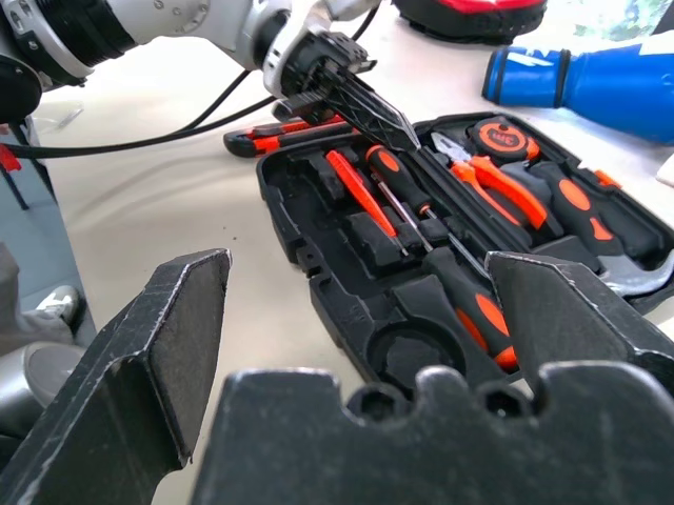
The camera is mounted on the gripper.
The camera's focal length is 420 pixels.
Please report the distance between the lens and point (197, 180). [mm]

About 351 millimetres from the camera.

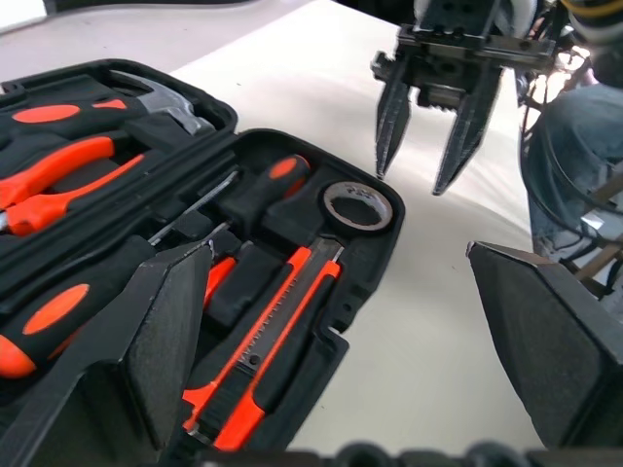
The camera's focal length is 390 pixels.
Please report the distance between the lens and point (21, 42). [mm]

About 340 millimetres from the camera.

